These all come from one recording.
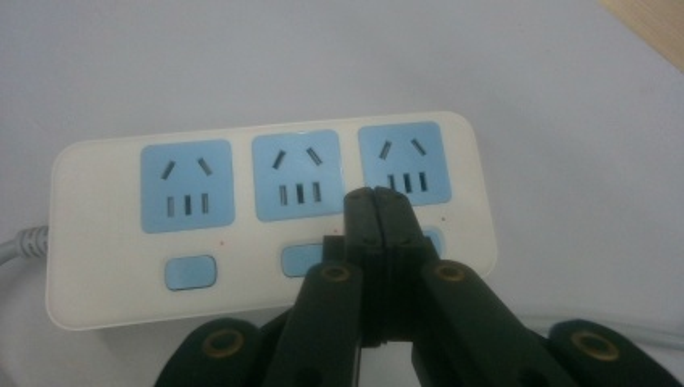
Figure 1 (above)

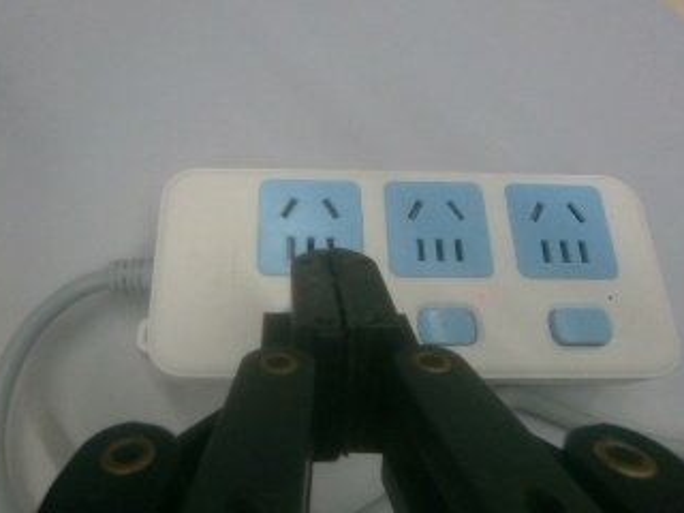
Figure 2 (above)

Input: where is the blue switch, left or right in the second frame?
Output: right
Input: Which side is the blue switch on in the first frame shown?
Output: left
